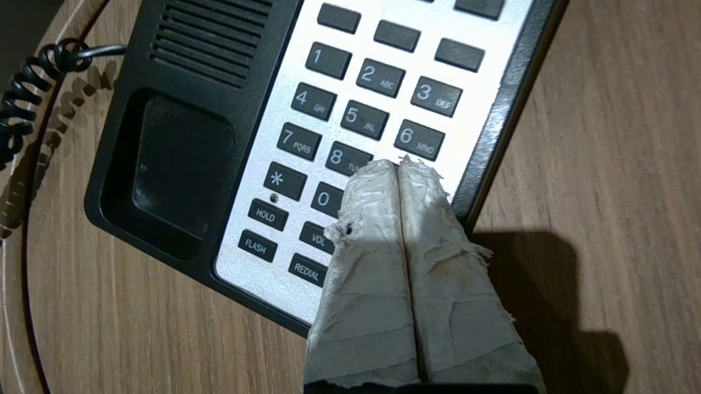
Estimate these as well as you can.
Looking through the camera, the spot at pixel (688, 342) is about 6 inches away.
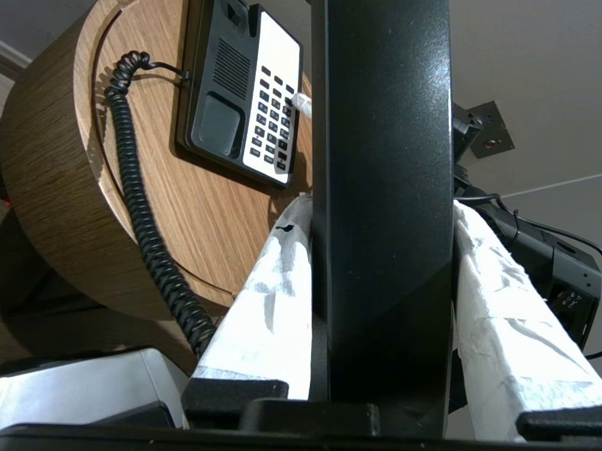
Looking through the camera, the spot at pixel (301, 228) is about 4 inches away.
